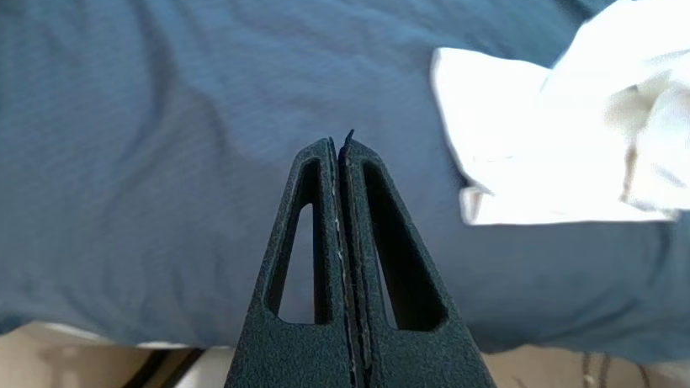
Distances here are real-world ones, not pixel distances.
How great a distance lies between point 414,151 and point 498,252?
12.6 centimetres

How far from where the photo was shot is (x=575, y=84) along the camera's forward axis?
1.829 feet

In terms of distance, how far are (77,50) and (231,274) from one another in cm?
19.6

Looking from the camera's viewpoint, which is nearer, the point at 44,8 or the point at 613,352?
the point at 44,8

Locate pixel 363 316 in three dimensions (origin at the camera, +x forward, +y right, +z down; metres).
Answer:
(0.083, 0.003, 0.018)

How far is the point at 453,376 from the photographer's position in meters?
0.077

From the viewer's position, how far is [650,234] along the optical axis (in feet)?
2.160

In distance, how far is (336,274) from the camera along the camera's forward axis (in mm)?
90

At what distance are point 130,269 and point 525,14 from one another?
537 millimetres

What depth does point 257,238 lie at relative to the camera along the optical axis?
397 mm

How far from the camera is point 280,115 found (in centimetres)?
41.9

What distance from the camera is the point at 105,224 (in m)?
0.346

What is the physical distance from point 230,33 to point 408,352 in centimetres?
38.1

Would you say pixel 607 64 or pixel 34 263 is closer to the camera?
pixel 34 263

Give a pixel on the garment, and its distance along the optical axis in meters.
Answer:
[591, 118], 0.587 meters

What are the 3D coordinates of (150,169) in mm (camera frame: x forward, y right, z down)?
(361, -133, -17)

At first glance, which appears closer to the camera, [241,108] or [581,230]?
[241,108]

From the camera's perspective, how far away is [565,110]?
1.847ft
